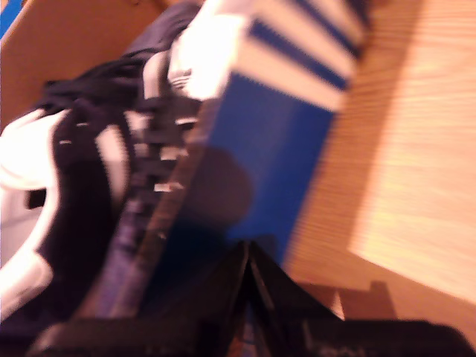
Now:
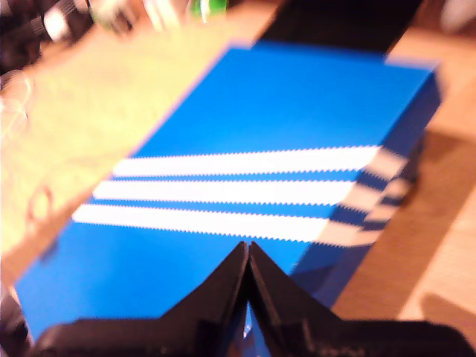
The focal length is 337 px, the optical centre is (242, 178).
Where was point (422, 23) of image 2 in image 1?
out of view
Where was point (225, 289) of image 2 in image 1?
on the gripper
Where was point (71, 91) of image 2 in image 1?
out of view
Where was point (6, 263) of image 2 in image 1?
out of view
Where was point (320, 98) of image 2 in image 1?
out of view
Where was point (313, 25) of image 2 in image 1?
out of view
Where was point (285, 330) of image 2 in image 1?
on the gripper
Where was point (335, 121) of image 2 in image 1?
out of view
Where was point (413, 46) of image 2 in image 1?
out of view
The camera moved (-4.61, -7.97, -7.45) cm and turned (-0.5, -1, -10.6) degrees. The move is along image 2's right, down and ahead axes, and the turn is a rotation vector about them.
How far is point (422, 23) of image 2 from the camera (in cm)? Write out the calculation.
Same point in image 1: out of view, so can't triangulate
Depth by eye ≈ 40.8 cm
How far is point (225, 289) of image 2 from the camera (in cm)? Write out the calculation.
Same point in image 1: it moves with the camera, so can't triangulate
Depth by eye ≈ 9.2 cm
